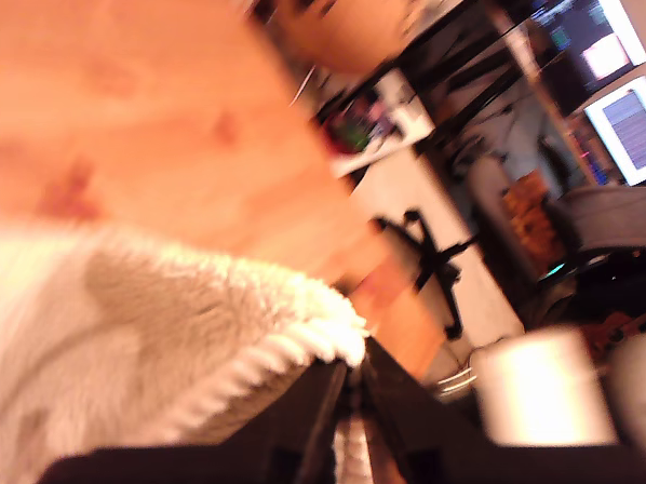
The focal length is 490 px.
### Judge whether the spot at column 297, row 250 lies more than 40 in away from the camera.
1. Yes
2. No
2.

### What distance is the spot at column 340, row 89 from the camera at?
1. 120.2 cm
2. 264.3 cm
1.

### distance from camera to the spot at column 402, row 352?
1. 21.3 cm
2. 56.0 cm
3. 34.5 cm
2.

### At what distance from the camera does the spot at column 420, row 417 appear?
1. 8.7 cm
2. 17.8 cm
1.

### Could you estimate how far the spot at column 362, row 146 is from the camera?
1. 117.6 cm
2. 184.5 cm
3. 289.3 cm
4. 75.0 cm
1.

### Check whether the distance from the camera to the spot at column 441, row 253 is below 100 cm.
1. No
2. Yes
1.

